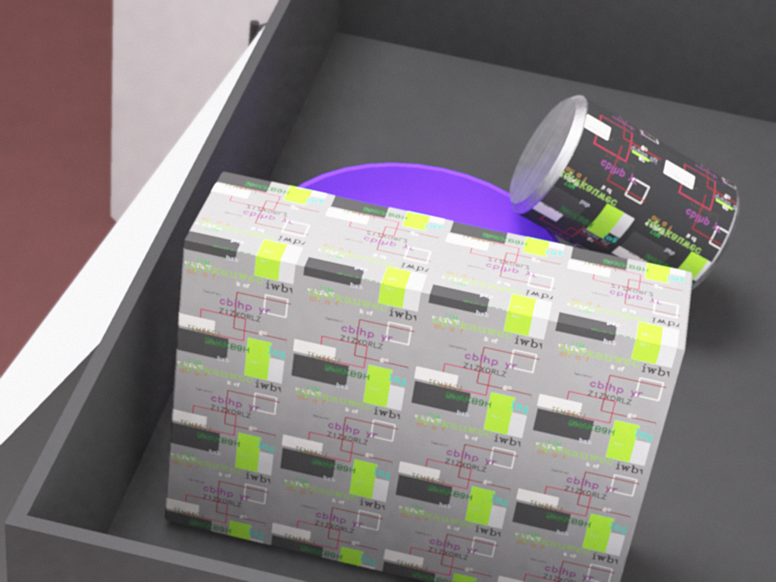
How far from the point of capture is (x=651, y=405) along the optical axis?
30.04 inches

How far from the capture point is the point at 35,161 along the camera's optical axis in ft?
8.593

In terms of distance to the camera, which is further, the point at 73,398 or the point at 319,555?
the point at 319,555

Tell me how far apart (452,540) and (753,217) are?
383 mm

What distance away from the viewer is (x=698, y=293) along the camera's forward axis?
3.435ft

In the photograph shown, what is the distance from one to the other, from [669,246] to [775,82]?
265mm

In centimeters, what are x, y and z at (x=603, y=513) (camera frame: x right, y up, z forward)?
(9.8, -10.1, 80.2)

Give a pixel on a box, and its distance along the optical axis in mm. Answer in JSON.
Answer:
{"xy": [416, 389], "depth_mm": 784}

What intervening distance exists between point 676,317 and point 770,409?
0.235 metres

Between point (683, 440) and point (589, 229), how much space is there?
0.125m

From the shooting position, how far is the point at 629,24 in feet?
3.857

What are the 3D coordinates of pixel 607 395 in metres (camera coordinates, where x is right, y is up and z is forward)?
(0.095, -0.045, 0.765)

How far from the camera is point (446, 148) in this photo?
1.133 meters

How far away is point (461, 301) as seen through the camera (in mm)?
753

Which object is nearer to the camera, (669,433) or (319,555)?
(319,555)

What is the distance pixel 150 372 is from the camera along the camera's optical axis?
0.871 metres

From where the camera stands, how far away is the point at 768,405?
97.7cm

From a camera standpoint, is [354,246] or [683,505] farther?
[683,505]
